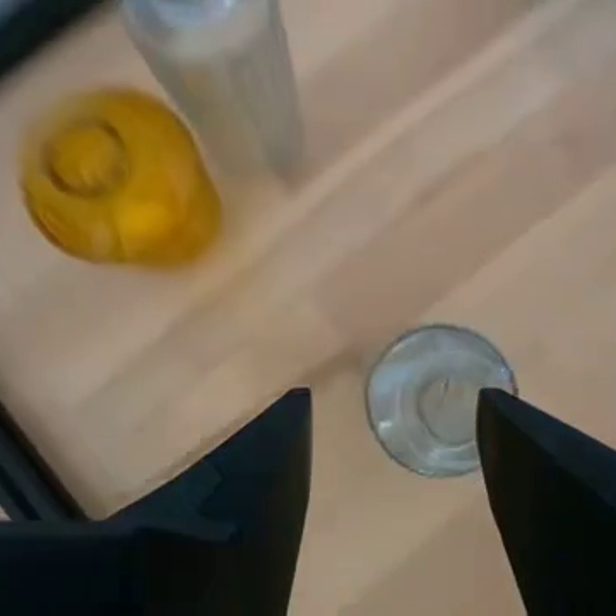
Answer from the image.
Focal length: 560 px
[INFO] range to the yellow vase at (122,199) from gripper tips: 14.6 cm
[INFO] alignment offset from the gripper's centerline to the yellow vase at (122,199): 9.2 cm left; 2.5 cm up
